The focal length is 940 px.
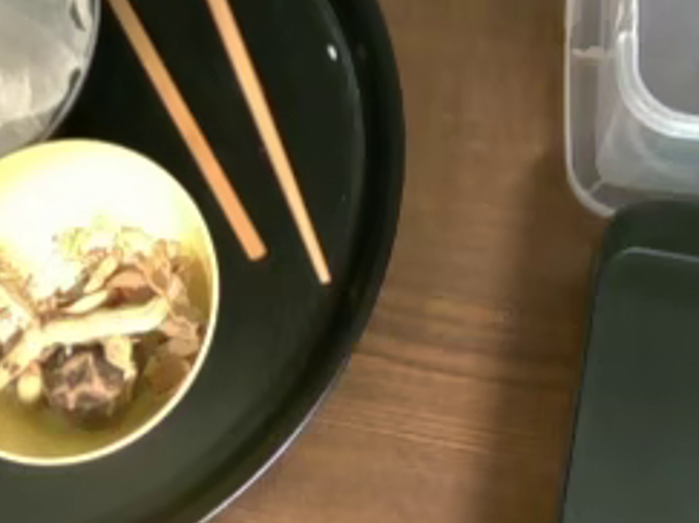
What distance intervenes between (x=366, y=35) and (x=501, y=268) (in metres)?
0.109

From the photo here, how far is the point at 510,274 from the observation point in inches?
14.82

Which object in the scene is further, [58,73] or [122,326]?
[58,73]

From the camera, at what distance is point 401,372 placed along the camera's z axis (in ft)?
1.216

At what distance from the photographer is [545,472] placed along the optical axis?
14.20 inches

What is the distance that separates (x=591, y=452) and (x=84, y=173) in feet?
0.711

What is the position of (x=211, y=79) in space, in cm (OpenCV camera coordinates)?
(-6.0, -7.8, 39.4)

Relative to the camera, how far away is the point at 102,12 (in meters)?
0.404

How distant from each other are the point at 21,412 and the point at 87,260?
64 mm

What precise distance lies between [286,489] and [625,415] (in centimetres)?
13.0

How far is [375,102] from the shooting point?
382 mm

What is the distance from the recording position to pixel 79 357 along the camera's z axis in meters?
0.347

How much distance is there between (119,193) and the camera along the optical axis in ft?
1.178

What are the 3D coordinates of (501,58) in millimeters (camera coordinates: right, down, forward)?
(63, -85, 395)

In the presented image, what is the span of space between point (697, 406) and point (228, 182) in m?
0.198

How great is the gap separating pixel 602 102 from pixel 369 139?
0.091m

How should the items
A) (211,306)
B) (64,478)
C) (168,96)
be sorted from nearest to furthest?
(211,306) → (64,478) → (168,96)

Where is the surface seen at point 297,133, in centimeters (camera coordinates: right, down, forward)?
(-2.2, -5.3, 38.7)

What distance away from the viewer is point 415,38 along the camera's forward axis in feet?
1.308

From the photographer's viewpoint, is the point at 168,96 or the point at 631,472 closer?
the point at 631,472

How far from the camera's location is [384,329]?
37.4cm

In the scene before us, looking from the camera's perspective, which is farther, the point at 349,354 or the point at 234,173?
the point at 234,173

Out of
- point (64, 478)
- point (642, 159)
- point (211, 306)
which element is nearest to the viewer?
point (642, 159)
